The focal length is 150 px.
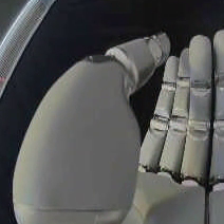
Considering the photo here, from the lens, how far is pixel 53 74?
920mm

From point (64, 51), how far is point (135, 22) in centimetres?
52.0

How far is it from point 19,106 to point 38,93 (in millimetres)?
245

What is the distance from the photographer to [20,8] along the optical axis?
113.4cm

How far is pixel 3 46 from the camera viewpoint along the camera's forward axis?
1.113 m

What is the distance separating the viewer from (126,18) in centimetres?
76.7

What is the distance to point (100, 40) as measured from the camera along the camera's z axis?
2.639ft

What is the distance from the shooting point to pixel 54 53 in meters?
0.981

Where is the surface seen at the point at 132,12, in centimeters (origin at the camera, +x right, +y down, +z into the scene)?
(11.6, -47.8, 76.1)

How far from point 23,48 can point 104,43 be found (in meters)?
0.980

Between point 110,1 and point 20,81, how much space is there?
92.0 centimetres

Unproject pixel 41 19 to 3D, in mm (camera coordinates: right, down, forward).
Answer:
(-752, -736, 1262)

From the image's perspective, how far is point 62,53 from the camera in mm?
935

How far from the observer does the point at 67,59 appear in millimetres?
893

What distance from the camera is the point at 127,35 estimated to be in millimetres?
732

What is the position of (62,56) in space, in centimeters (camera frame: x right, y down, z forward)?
(-34.4, -29.7, 92.4)
